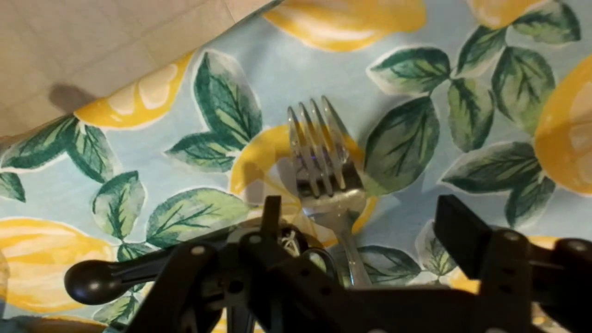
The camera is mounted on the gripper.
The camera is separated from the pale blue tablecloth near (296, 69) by 14.8 cm.
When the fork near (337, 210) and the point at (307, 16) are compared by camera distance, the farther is the fork near (337, 210).
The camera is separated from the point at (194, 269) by 10.1 cm.
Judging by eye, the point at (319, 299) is 8.3 cm from the camera.
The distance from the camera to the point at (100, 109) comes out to 16.2 cm.
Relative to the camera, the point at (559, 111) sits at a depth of 15.6 cm.
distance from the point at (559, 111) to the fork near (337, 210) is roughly 11.2 cm
